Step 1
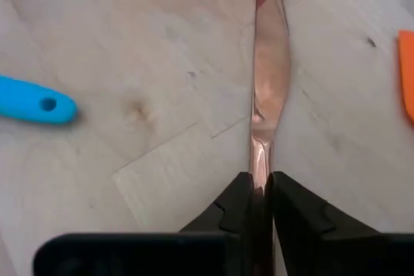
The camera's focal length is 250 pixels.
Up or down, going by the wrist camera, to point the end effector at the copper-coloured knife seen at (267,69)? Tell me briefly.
Needs to go up.
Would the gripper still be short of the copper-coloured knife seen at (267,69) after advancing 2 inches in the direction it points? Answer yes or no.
no
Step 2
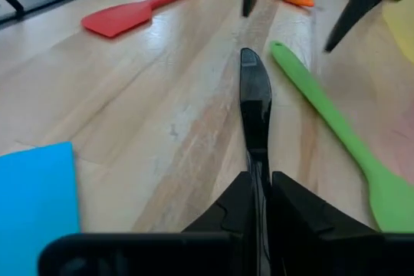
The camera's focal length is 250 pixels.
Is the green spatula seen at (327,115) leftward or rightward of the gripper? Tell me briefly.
right
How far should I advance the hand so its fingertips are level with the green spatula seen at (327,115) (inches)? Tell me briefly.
That'd be 1.6 inches.
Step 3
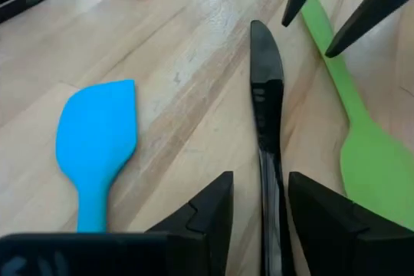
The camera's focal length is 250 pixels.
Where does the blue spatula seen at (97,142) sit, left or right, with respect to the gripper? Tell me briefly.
My answer: left.
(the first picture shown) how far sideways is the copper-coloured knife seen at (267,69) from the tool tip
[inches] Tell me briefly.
Maybe 0.2 inches to the right.
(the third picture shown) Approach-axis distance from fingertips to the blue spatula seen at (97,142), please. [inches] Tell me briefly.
Around 0.4 inches forward.
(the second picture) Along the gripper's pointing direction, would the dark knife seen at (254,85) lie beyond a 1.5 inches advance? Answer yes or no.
yes
